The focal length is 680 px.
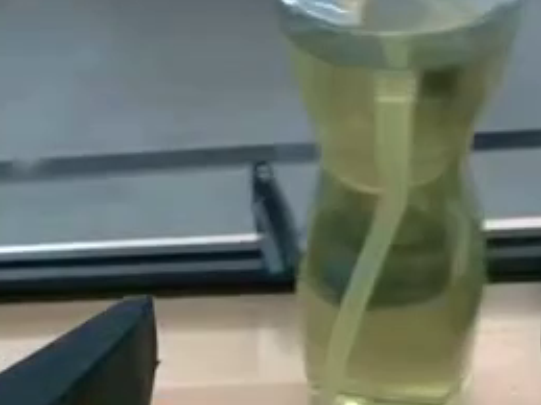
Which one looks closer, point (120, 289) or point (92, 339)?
point (92, 339)

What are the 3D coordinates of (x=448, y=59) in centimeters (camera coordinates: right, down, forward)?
(4.3, -3.5, 16.3)

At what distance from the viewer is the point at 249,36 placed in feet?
7.216

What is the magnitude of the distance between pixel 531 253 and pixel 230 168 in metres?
1.438

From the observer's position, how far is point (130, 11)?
7.881 ft

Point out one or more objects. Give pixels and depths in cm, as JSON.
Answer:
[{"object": "soap bottle", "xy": [391, 176], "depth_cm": 19.3}]

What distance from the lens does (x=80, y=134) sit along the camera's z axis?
191.4 cm

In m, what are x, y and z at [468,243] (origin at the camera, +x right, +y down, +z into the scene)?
(0.068, 0.014, 0.229)

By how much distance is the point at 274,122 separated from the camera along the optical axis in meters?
1.854

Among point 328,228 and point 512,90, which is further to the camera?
point 512,90

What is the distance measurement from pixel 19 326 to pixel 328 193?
204 mm

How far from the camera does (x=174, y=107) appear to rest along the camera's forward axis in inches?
77.01

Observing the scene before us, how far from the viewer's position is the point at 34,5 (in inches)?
99.20

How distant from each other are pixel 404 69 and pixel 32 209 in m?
1.666

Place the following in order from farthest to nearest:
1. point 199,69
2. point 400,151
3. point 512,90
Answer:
point 199,69 > point 512,90 > point 400,151

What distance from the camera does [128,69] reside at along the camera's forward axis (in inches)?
83.94

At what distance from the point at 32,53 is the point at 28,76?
0.439 ft

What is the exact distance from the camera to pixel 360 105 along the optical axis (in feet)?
0.575
